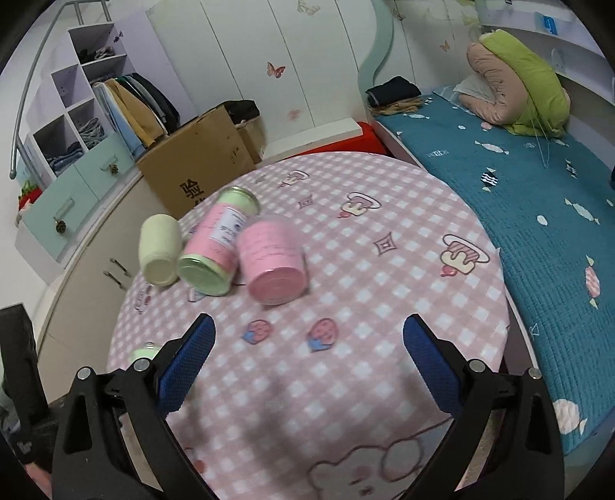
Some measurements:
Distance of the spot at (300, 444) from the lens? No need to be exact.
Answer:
The depth is 14 centimeters.
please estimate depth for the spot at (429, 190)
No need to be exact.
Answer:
About 27 centimeters.
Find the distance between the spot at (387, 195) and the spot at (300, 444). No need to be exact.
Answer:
Roughly 29 centimeters.
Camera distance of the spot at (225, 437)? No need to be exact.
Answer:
Maybe 15 centimeters.
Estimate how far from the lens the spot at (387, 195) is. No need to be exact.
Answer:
Depth: 29 centimeters.
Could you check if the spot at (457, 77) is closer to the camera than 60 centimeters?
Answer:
No.
